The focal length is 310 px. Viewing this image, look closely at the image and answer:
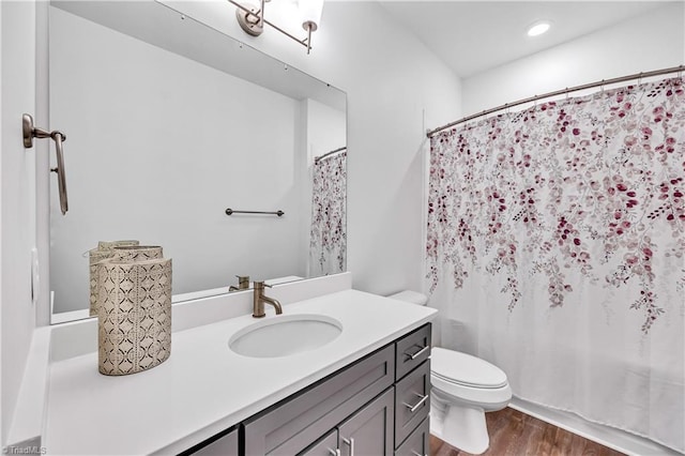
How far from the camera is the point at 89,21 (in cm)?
90

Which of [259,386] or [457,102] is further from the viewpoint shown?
[457,102]

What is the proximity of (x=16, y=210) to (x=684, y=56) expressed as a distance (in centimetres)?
300

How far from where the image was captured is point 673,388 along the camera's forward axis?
1417 millimetres

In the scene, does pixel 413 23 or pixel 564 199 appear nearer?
pixel 564 199

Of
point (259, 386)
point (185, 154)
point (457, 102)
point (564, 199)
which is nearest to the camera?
point (259, 386)

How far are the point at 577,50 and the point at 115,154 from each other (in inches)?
111

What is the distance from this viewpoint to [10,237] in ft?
1.38

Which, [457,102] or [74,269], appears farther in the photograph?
[457,102]

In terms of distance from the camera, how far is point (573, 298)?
1656mm

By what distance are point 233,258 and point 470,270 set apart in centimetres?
151

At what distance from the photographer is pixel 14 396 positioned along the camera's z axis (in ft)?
1.52

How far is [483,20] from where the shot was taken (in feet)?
6.42

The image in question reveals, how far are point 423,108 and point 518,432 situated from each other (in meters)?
2.13

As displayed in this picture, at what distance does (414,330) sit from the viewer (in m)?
1.15

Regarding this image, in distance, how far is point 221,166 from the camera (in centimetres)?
117

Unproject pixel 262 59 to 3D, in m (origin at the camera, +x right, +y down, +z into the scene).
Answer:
(-0.33, -0.70, 1.27)

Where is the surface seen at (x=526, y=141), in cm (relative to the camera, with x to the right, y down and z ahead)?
(107, -50, 178)

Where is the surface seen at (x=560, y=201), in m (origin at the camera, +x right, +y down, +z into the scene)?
(1.19, -0.14, 1.66)

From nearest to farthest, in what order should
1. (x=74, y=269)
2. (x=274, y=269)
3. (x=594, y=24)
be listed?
(x=74, y=269) → (x=274, y=269) → (x=594, y=24)

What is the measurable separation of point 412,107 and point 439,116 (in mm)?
427

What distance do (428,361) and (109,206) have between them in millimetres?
1266

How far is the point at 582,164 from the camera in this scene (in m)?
1.60
